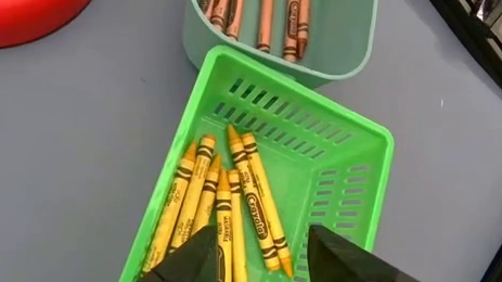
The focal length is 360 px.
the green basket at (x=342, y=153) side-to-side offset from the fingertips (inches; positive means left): -2.2
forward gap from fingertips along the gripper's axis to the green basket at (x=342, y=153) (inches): 4.5
